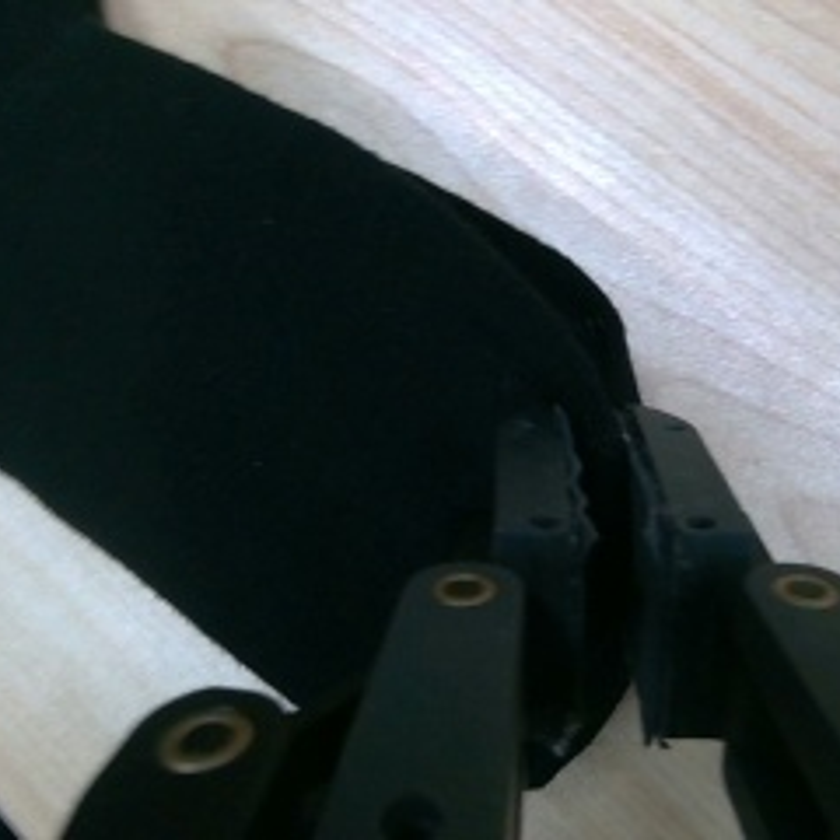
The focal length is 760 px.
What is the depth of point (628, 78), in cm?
12.6
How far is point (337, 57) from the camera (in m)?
0.135
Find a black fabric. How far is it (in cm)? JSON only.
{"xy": [124, 285], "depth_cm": 12.9}
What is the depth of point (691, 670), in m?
0.073
